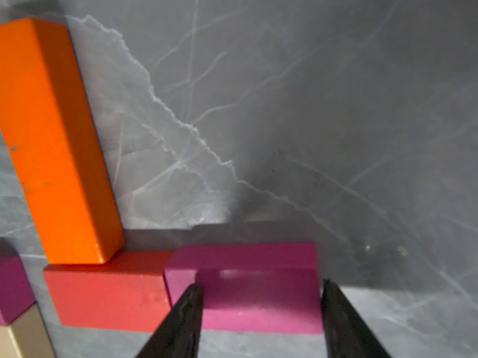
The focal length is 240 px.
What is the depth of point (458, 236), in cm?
8.8
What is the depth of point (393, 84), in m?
0.079
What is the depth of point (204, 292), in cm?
9.5
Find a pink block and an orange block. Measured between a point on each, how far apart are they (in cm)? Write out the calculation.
Pink block: pixel (260, 281), depth ≈ 9.0 cm
Orange block: pixel (24, 51), depth ≈ 8.4 cm
Gap in the image plane ≈ 11.3 cm
Depth gap = 9.0 − 8.4 = 0.6 cm
Straight-line distance = √(gap in the image plane² + depth gap²) = √(11.3² + 0.6²) = 11.3 cm
